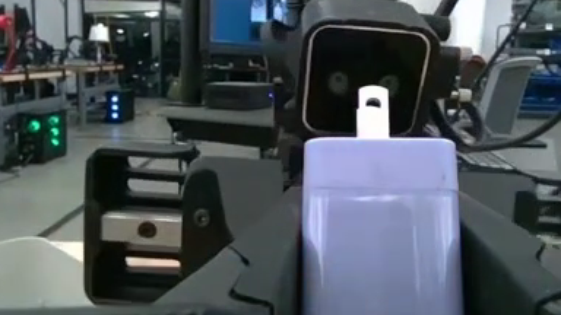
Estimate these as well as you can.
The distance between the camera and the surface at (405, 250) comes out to 85 millimeters.
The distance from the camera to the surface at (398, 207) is 86 millimeters.
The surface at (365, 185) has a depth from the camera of 87 millimeters.
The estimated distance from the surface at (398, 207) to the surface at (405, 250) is 8 millimeters.
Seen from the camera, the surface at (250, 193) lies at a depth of 148 millimeters.
